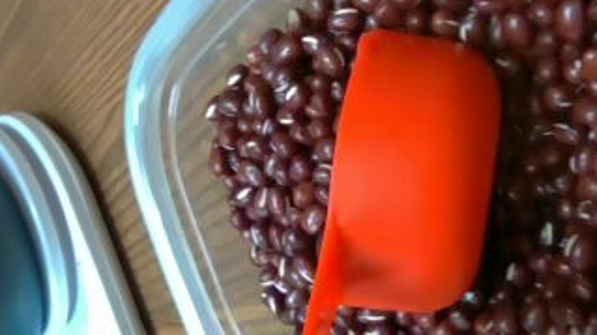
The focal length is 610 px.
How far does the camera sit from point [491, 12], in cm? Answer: Depth: 12.2 centimeters.
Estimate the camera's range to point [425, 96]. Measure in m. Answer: That's 0.113 meters.
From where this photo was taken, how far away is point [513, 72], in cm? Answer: Roughly 12.2 centimeters from the viewpoint.
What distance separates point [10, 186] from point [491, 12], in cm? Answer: Around 29.8 centimeters.
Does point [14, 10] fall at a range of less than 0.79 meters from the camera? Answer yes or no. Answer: yes
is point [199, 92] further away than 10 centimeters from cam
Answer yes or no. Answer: yes
